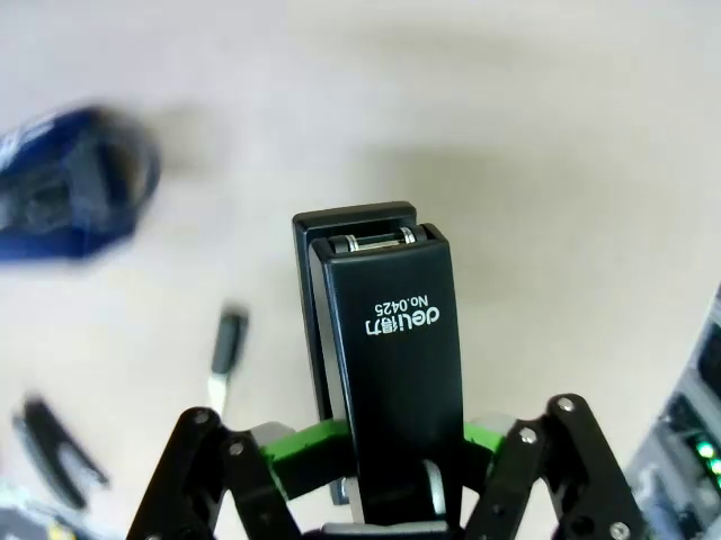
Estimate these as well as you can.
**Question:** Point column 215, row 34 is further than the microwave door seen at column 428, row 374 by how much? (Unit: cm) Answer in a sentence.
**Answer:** I can't tell, because I don't see any microwave door.

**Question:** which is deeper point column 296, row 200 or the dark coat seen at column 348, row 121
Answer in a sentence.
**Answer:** I can't see the dark coat here.

